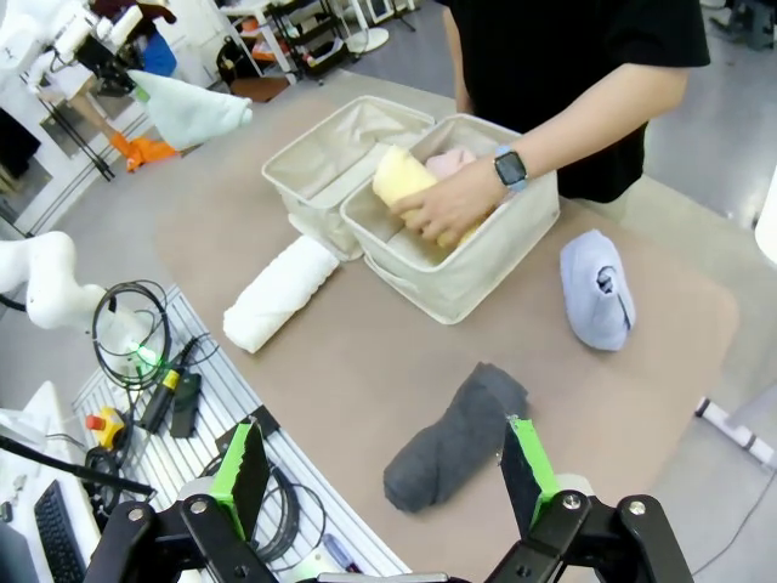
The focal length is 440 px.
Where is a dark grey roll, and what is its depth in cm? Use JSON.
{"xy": [455, 439], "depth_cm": 49.3}
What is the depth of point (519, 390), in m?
0.51
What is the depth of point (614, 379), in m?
0.54
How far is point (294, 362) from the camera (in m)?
0.70
